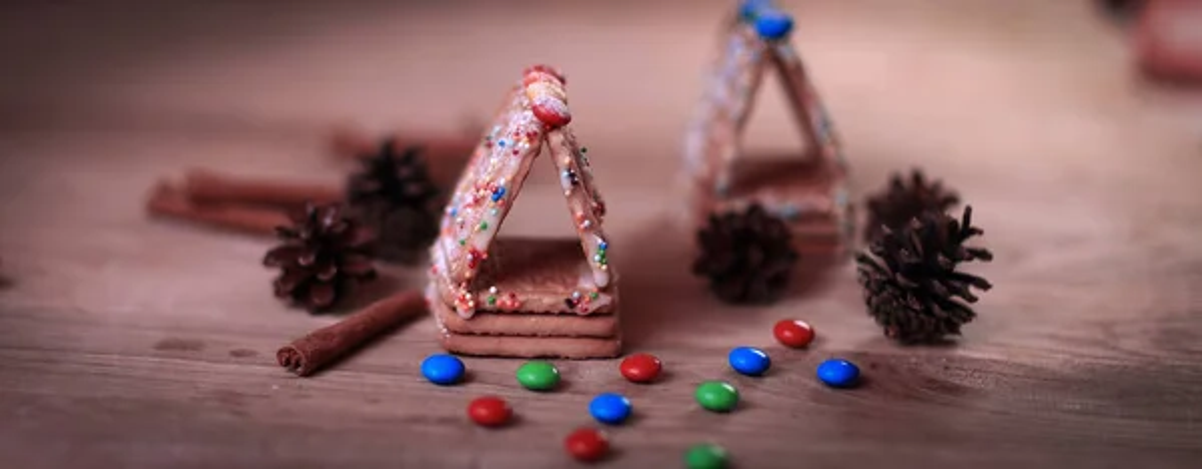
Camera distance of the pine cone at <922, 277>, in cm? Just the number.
58.9
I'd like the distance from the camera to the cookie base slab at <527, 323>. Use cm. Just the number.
58.4
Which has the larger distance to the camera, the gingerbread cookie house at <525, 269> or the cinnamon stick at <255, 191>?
cinnamon stick
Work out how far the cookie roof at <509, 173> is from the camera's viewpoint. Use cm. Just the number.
57.1
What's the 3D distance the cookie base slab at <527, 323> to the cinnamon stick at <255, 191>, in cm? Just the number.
16.9
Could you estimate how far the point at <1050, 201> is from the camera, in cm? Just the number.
73.3
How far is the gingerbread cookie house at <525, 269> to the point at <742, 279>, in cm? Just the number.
7.9
